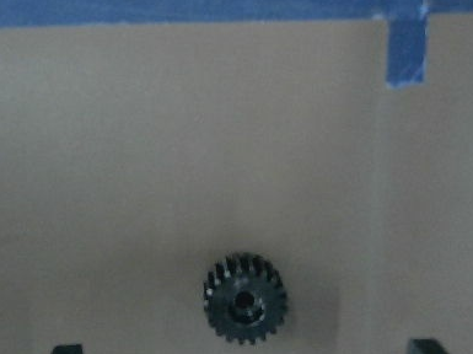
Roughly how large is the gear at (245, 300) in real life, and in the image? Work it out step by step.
Physical size ~ 2.2 cm
Opposite edges: (245, 253), (245, 339)
Apparent size = 339 - 253 = 86 px
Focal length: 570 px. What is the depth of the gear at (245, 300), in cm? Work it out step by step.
Distance = focal length * physical size / apparent size = 570 * 2.2 / 86 = 14.6 cm
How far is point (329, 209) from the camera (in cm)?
15.3
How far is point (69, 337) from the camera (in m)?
0.16
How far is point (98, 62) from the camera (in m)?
0.14
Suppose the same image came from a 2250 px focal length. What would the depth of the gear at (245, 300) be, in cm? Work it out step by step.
Distance = focal length * physical size / apparent size = 2250 * 2.2 / 86 = 57.6 cm
